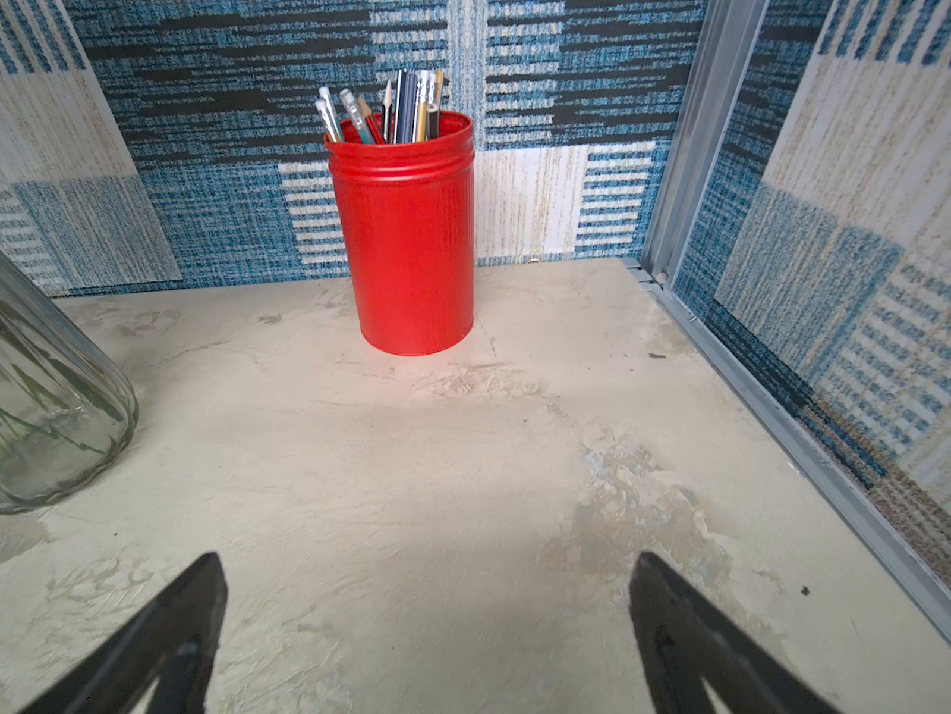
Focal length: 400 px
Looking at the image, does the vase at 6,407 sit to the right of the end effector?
No.
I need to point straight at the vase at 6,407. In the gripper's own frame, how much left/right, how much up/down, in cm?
left by 22.7, then down by 2.8
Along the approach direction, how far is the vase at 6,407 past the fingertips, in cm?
10.9
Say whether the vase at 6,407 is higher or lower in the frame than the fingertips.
Higher.
